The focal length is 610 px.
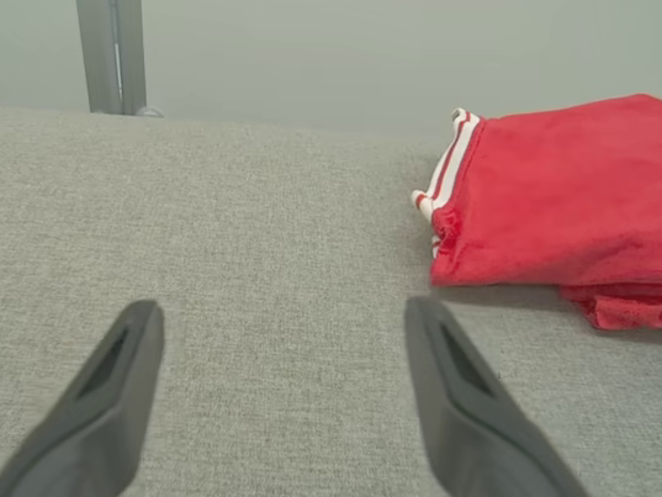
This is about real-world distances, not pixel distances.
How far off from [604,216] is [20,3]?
1.973 feet

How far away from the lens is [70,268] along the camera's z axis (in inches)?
10.92

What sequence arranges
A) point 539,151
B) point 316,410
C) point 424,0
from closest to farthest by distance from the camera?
point 316,410
point 539,151
point 424,0

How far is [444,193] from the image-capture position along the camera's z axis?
1.054ft

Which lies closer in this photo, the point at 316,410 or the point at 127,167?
the point at 316,410

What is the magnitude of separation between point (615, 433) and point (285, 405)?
5.27 inches

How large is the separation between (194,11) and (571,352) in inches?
20.64

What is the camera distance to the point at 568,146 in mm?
332

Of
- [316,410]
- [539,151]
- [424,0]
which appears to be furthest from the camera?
[424,0]

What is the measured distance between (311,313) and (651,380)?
154 mm

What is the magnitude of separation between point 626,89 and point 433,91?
0.710ft

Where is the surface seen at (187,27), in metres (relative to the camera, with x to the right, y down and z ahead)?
(-0.154, -0.238, 0.647)

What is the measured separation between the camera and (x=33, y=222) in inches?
11.88

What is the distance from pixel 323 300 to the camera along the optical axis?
11.29 inches

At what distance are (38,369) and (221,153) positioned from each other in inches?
7.62

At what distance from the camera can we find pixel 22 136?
0.374 m

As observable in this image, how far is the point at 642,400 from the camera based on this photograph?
272 millimetres

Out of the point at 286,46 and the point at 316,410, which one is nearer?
the point at 316,410

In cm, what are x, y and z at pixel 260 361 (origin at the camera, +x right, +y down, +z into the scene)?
(-3.0, 4.8, 25.2)

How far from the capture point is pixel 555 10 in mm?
670

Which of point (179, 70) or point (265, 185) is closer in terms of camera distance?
point (265, 185)

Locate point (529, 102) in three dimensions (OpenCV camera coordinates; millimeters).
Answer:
(224, -165, 727)

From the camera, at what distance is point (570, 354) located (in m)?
0.287
